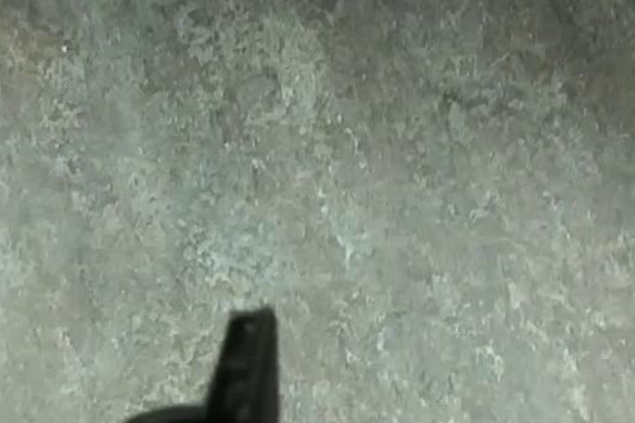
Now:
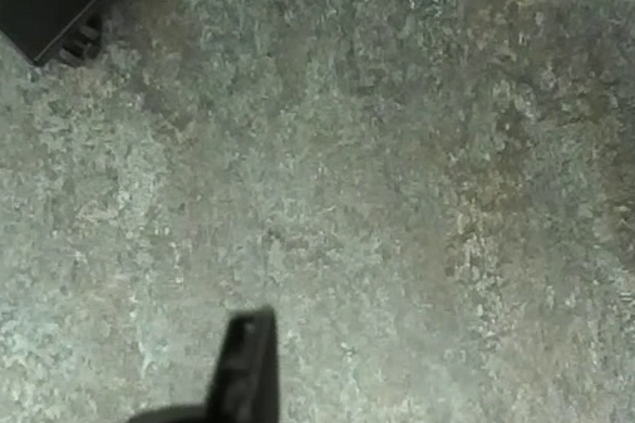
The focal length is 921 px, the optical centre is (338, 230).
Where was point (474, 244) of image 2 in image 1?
out of view
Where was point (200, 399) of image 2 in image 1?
[410, 278]
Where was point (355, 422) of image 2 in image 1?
[573, 268]
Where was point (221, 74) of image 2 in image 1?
out of view
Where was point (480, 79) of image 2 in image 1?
out of view
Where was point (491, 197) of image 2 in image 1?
out of view
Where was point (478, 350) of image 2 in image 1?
out of view
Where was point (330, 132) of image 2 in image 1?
out of view
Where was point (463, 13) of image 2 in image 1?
out of view
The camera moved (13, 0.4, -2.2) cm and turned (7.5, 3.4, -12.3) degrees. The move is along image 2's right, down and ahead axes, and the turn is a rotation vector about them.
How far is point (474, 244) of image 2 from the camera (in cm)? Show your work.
Same point in image 1: out of view, so can't triangulate
Depth by eye ≈ 88.7 cm
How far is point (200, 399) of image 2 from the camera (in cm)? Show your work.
Same point in image 1: (410, 278)
Lens distortion: small
Corrected for the turn = (410, 278) rotated by (-7.5, -3.4, 12.3) degrees = (331, 408)
Parallax in x = 331 − 200 = 131 px
Pixels from centre = 331 − 338 = -7 px
Depth = (focal length × move right − pixels from centre × move ahead) / parallax = (921 × 13 − (-7) × (-2.2)) / 131 = (11973 − 15.4) / 131 = 11957.6 / 131 = 91.3 cm
